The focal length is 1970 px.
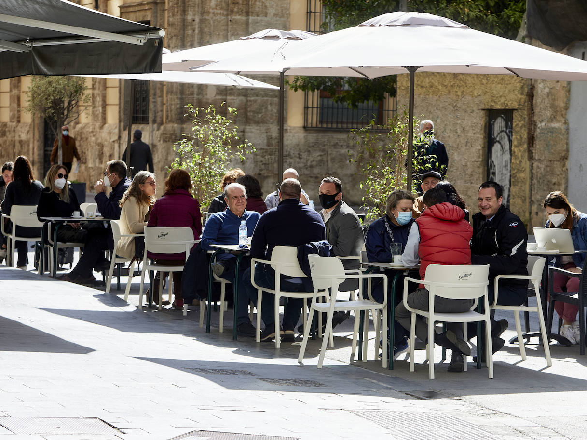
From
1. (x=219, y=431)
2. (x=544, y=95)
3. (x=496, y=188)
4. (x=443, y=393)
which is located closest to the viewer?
(x=219, y=431)

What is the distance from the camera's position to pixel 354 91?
45464mm

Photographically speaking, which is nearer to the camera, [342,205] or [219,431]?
[219,431]

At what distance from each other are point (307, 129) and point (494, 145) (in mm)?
11884

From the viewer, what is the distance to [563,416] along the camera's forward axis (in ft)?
40.3

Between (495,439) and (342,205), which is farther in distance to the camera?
(342,205)

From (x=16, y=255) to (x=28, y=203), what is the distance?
3734 millimetres

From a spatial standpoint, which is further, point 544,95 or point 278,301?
point 544,95

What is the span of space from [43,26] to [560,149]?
1948 cm

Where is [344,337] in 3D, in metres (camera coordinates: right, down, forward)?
(0.46, 1.08, 18.03)

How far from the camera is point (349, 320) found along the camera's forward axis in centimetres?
1998

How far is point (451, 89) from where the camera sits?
3780 centimetres

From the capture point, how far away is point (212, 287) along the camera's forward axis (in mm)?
18612

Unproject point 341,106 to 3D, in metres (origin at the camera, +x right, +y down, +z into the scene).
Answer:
(1.21, -2.86, 49.59)

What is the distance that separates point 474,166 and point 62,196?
571 inches

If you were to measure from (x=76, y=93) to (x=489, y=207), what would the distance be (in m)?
38.8

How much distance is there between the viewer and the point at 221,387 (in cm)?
1287

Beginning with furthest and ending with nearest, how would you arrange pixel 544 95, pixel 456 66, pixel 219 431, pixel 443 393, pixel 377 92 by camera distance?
pixel 377 92
pixel 544 95
pixel 456 66
pixel 443 393
pixel 219 431

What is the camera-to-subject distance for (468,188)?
37863 millimetres

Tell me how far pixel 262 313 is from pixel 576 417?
18.7 ft

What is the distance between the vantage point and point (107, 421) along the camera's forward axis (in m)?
10.5

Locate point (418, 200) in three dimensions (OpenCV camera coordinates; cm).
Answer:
(111, -18, 1750)

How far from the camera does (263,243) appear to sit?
1694cm
